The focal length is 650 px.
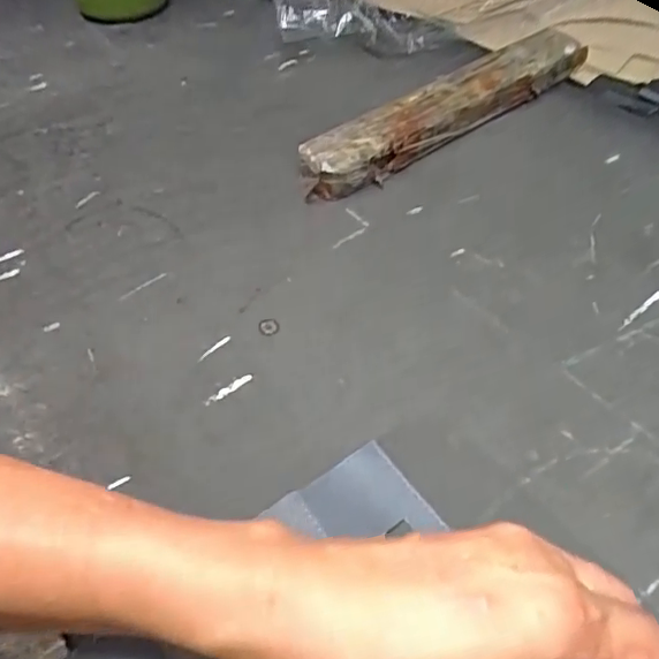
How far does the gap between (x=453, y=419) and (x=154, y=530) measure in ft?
0.569

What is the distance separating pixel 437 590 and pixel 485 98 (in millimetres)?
400

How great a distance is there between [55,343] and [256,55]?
1.188 ft

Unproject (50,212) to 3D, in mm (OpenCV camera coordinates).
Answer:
(-197, -83, 455)

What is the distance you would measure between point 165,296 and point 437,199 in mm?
200

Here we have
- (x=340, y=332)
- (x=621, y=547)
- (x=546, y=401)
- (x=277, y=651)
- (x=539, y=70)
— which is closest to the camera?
(x=277, y=651)

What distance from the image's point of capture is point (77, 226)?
440 mm

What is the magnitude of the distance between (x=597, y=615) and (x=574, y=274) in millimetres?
248

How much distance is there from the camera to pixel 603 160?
47.8cm

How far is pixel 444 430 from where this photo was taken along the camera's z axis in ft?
1.089

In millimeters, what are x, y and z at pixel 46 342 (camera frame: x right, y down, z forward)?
(-163, 8, 373)

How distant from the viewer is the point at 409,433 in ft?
1.075

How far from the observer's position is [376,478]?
30.5 centimetres

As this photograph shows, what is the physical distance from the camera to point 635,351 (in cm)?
36.2

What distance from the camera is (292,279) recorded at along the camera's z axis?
403 mm

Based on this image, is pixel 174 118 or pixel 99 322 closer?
pixel 99 322

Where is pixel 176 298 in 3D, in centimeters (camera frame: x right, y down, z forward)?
(-9.3, -1.9, 39.3)

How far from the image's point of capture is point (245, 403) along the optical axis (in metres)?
0.344

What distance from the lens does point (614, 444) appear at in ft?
1.054

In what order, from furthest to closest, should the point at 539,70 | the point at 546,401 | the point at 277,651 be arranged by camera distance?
1. the point at 539,70
2. the point at 546,401
3. the point at 277,651

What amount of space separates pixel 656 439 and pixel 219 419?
22.2 cm

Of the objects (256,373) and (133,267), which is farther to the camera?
(133,267)

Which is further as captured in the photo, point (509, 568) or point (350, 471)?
point (350, 471)
